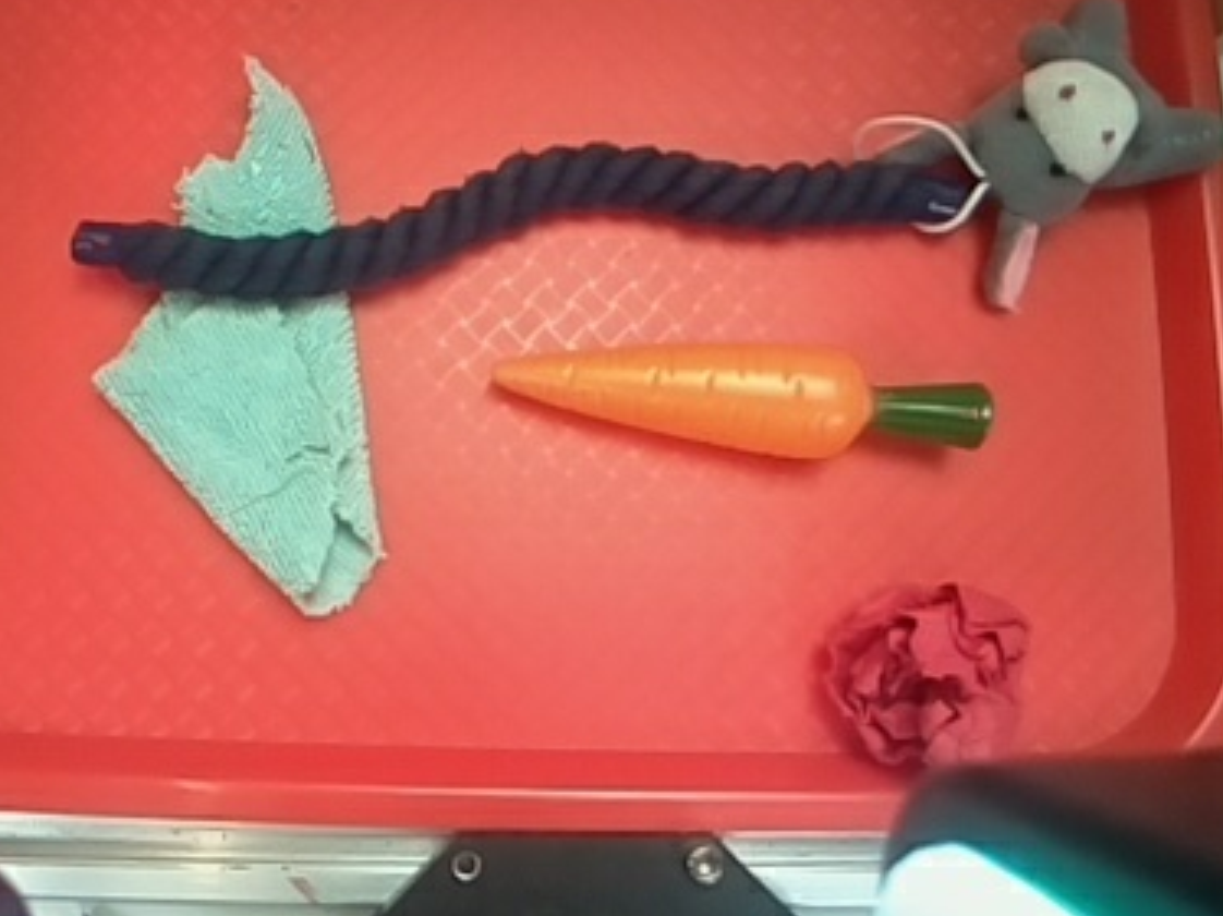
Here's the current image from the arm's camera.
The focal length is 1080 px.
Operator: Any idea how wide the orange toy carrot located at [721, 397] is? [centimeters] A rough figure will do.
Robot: 3 cm wide.
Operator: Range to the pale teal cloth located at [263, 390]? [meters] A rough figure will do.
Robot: It's roughly 0.29 m from the lens.
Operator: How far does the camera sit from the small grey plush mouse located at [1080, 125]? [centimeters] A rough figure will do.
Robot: About 27 cm.
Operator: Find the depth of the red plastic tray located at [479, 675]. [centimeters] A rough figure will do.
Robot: Roughly 29 cm from the viewpoint.
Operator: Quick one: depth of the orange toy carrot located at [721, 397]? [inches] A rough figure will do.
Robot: Looks like 11 in.
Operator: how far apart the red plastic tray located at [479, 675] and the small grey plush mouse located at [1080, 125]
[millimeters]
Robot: 211 mm
